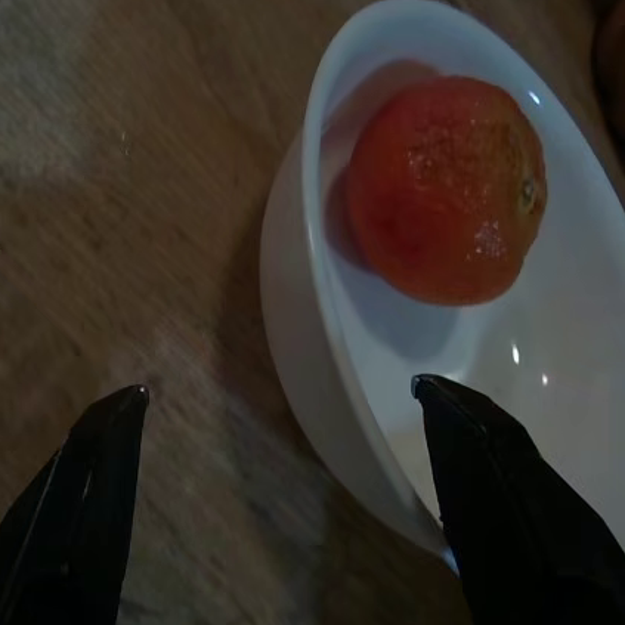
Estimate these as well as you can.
Input: Determine whether the orange fruit at (446, 185) is wider than 30 millimeters.
1. No
2. Yes
Output: 2.
Input: What depth would a depth sensor at the camera report for the white bowl at (345, 433)?
1. 193 millimeters
2. 338 millimeters
3. 590 millimeters
4. 111 millimeters
Output: 4.
Input: What is the depth value of the orange fruit at (446, 185)?
1. 249 millimeters
2. 49 millimeters
3. 84 millimeters
4. 145 millimeters
Output: 4.
Input: What's the spatial distance between the white bowl at (345, 433) and the orange fruit at (446, 185)?
1. 140 millimeters
2. 70 millimeters
Output: 2.
